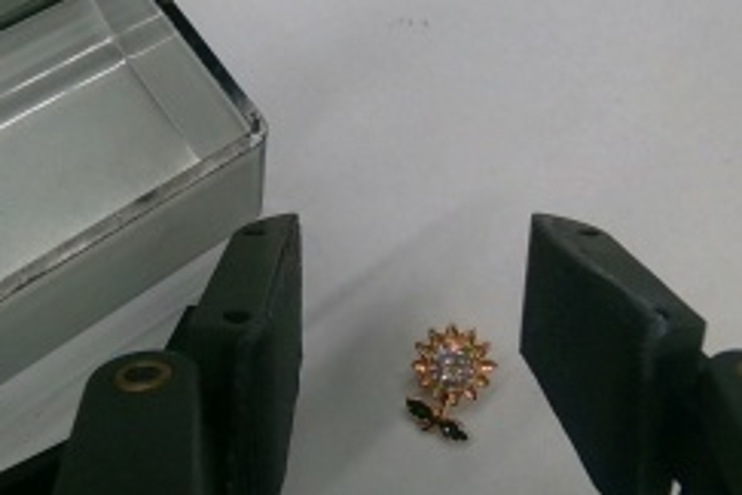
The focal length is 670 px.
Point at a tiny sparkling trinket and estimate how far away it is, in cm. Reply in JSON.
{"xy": [453, 365], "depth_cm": 12.2}
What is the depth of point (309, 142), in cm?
13.9
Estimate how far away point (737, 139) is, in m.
0.154
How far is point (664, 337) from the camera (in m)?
0.071
